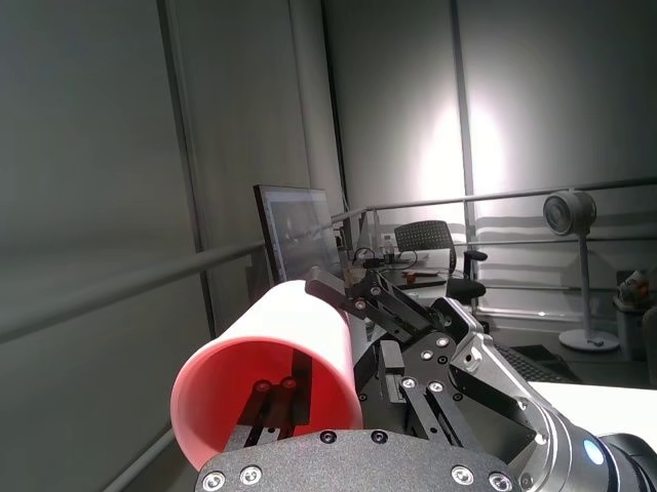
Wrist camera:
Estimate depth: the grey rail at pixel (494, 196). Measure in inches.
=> roughly 113.3in
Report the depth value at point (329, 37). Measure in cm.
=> roughly 316.5cm
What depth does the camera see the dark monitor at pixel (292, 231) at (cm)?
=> roughly 113.7cm
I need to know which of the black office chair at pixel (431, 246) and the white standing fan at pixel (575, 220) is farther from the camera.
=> the black office chair
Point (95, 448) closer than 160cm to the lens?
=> yes
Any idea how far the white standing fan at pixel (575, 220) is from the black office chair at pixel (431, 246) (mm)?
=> roughly 923mm
